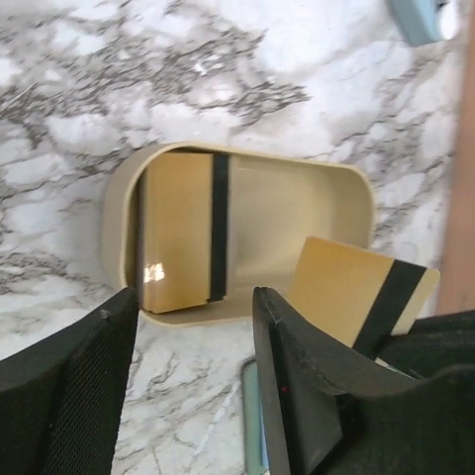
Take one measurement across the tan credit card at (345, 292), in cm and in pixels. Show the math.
Real span ≈ 5.3 cm
Opposite edges: (294, 274), (414, 317)
Span in the image = √((414 - 294)² + (317 - 274)²) = 127 px
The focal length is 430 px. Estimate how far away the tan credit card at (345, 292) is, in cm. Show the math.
Depth = focal length × real span / span in the image = 430 × 5.3 / 127 = 17.9 cm
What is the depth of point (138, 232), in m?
0.234
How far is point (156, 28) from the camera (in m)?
0.246
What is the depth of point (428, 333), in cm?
18.2
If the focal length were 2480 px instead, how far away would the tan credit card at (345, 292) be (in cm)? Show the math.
Depth = focal length × real span / span in the image = 2480 × 5.3 / 127 = 103.5 cm
